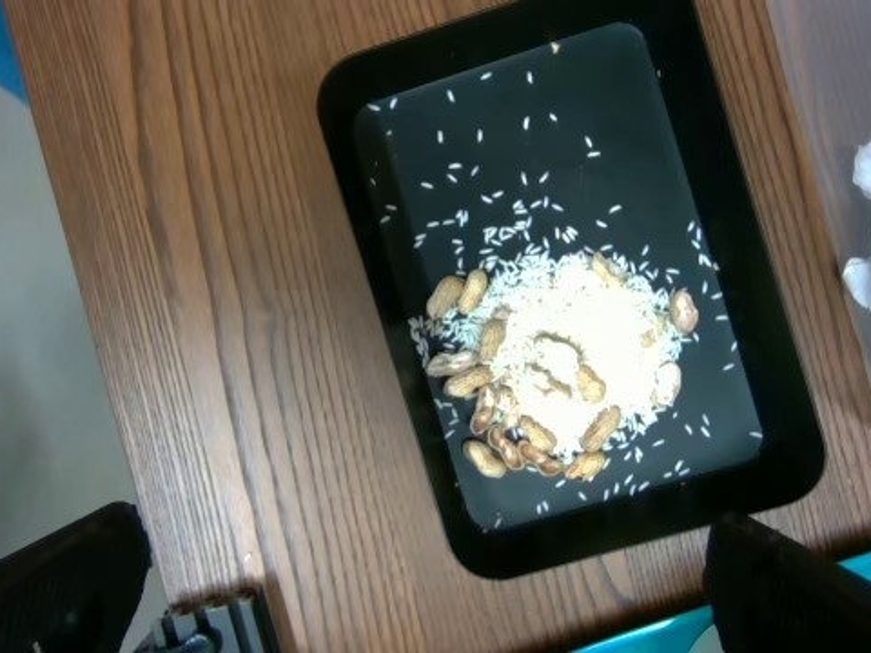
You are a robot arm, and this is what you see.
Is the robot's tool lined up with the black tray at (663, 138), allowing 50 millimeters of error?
no
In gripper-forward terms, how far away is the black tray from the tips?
257 millimeters
